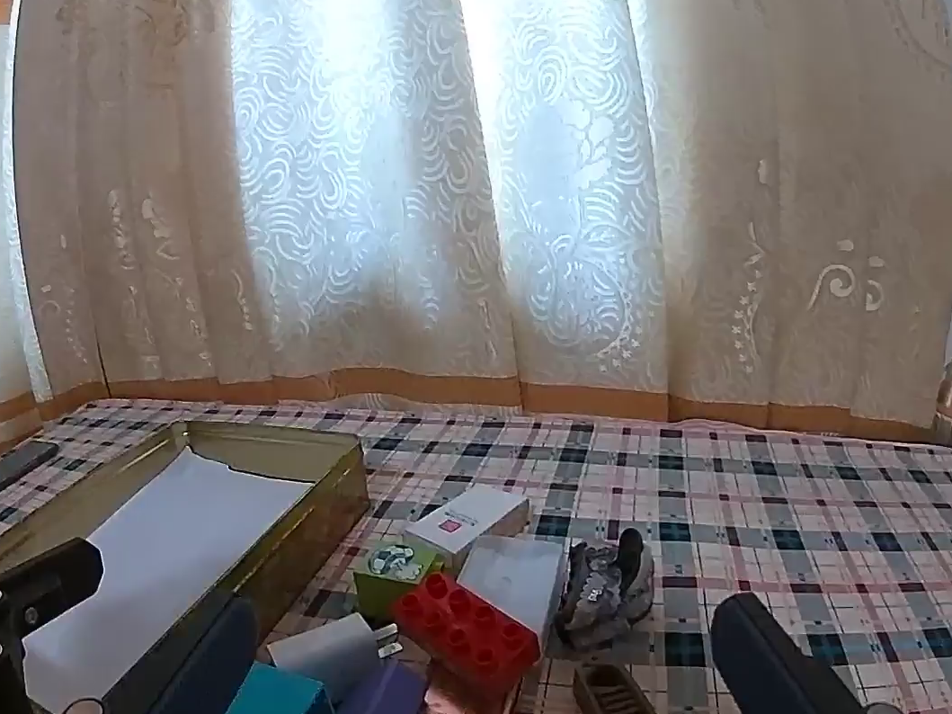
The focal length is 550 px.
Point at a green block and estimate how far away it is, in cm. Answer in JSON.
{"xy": [393, 566], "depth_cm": 28.7}
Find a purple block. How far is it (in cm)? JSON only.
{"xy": [378, 712], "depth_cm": 19.0}
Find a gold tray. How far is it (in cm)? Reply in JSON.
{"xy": [283, 562], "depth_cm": 29.3}
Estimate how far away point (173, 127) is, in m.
0.48
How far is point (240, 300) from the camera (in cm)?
56.5
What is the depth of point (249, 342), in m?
0.59
